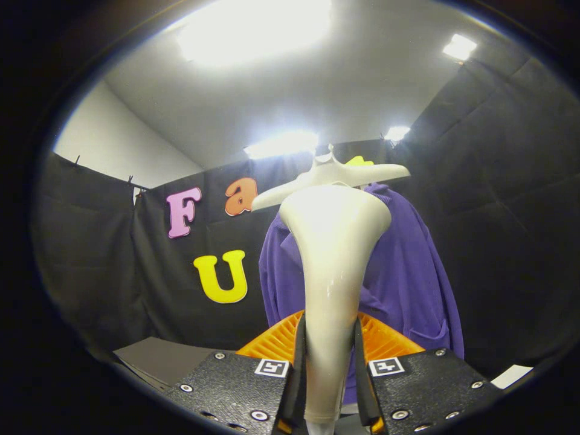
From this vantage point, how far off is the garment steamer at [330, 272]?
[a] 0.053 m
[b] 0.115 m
b
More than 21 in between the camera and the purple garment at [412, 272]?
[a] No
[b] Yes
a
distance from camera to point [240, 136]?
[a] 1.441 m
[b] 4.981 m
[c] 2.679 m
c
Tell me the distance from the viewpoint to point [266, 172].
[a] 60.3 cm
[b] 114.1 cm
b
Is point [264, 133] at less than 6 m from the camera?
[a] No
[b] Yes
b
